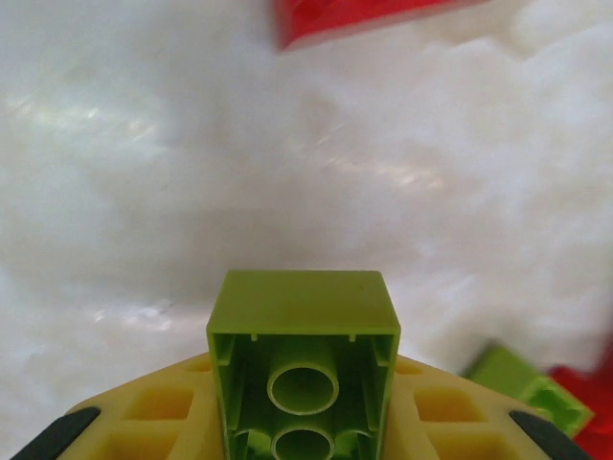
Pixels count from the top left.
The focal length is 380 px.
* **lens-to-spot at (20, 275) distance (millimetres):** 103
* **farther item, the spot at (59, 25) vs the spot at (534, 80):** spot at (534, 80)
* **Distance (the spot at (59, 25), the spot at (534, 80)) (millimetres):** 135
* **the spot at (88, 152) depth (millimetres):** 98
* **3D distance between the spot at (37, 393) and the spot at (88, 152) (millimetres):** 75
